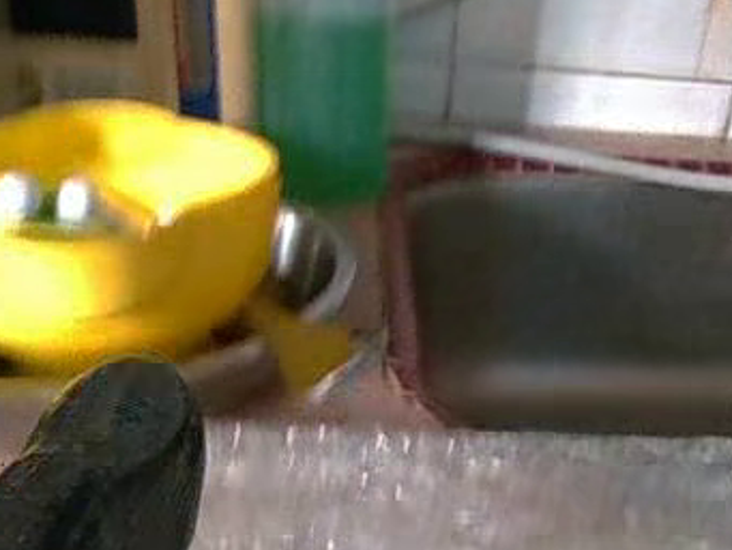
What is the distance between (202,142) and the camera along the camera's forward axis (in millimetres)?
296

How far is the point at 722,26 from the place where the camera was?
1.833ft

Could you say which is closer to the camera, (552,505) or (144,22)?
(552,505)

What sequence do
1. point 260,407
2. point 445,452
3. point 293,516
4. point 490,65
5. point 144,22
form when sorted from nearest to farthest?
point 293,516 < point 445,452 < point 260,407 < point 144,22 < point 490,65

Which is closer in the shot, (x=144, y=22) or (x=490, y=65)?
(x=144, y=22)

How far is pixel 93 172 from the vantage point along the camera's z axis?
309 mm

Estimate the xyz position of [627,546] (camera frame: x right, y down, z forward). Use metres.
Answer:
(0.052, 0.054, 0.166)

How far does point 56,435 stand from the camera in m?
0.081

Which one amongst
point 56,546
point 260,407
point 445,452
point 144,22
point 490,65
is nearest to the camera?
point 56,546

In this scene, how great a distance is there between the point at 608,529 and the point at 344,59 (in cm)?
26.3

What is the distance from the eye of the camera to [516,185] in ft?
1.657

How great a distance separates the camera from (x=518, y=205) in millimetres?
507

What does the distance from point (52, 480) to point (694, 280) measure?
508mm

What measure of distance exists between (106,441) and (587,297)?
0.477 metres

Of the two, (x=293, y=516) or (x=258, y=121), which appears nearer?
(x=293, y=516)

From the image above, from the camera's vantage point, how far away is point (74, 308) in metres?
0.211

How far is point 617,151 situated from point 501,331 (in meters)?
0.133

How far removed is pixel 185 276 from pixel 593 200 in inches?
13.29

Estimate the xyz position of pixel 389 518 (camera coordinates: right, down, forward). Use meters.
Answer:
(0.005, 0.050, 0.172)

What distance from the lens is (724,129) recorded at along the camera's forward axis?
58.3cm

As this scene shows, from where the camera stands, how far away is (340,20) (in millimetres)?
376

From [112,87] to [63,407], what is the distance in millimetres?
328

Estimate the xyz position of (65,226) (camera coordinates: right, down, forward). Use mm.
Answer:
(-71, -11, 211)
